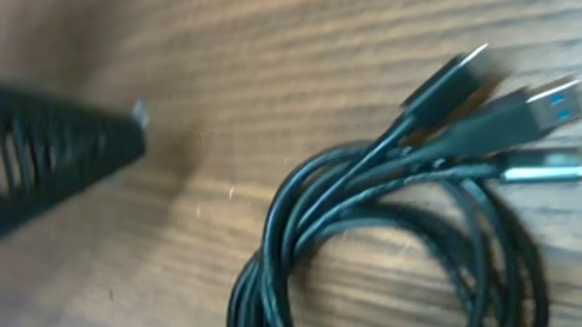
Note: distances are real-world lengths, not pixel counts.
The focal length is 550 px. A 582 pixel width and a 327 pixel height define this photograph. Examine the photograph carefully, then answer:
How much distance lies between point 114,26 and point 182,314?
0.136 meters

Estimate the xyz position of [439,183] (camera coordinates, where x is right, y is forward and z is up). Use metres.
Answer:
(0.050, 0.178, -0.006)

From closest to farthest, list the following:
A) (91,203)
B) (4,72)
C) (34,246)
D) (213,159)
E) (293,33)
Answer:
(293,33) → (213,159) → (91,203) → (34,246) → (4,72)

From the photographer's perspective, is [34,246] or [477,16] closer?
[477,16]

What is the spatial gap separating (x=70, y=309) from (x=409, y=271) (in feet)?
0.589

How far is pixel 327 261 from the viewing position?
0.668ft

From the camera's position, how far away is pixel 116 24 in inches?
10.78

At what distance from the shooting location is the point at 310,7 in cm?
21.2

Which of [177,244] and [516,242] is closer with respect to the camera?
[516,242]

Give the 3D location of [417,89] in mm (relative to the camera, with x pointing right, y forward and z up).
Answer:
(44, 186, 25)

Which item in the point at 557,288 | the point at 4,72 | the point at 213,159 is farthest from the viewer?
the point at 4,72

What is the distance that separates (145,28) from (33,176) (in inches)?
3.84

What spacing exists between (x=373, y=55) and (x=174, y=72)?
0.096m

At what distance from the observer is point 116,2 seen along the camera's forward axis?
0.900ft

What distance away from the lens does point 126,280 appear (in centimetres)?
26.3

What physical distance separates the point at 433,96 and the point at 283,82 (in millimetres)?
70

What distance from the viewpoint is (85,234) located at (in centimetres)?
28.0

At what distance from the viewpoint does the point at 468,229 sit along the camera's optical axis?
6.82 inches

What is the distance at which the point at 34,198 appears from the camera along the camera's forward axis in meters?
0.190

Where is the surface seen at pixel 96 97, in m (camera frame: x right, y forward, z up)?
(-0.090, 0.280, 0.031)

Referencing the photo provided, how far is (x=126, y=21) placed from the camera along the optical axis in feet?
0.884

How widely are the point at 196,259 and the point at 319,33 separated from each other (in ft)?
0.350
